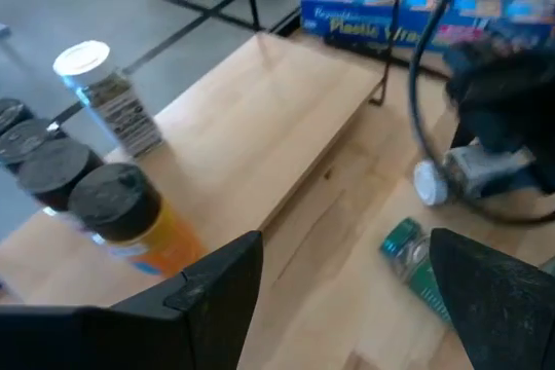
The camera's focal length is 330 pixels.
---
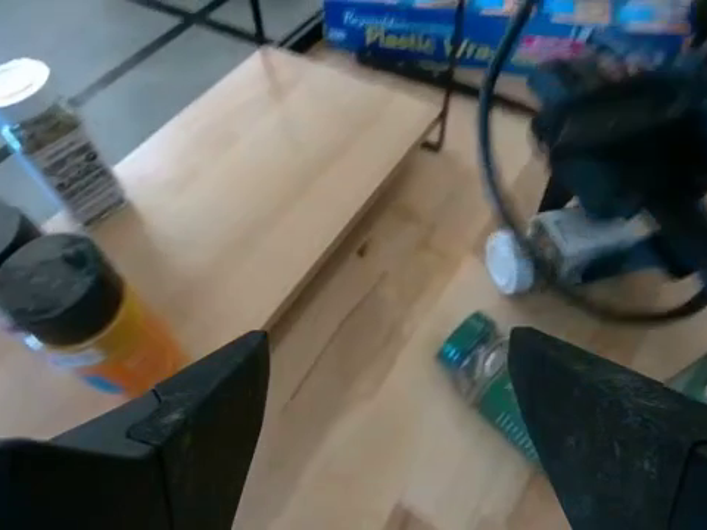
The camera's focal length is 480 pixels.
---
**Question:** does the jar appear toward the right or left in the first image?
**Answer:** Left

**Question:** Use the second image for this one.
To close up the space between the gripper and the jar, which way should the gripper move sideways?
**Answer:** Left

